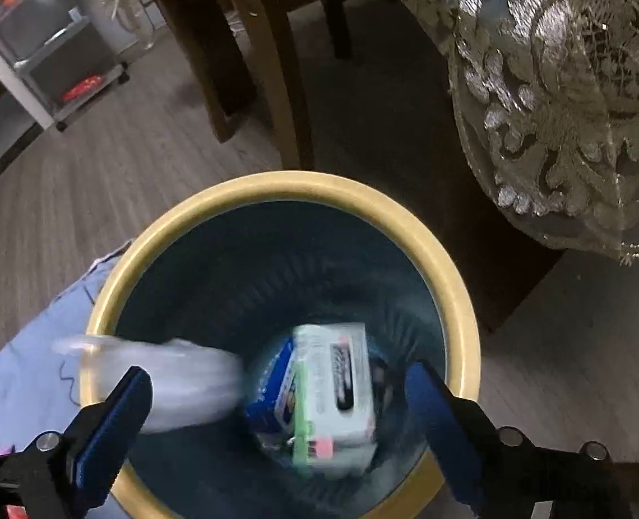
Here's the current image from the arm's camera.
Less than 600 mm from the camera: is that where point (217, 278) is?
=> yes
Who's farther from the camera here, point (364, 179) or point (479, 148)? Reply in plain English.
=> Depth comparison of point (364, 179) and point (479, 148): the farther is point (364, 179).
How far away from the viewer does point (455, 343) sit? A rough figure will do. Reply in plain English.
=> Relative to the camera, point (455, 343) sits at a depth of 169 mm.
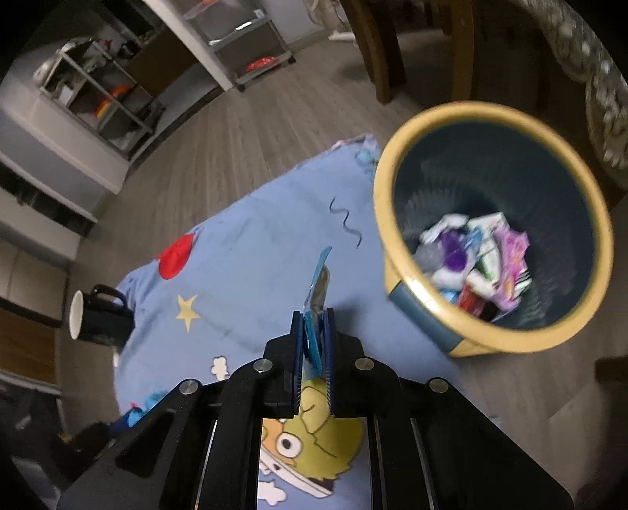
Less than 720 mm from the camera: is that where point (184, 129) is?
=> no
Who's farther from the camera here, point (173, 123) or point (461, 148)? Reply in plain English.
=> Depth comparison of point (173, 123) and point (461, 148): the farther is point (173, 123).
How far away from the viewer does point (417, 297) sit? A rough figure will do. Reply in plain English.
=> Relative to the camera, point (417, 297) sits at a depth of 160 mm.
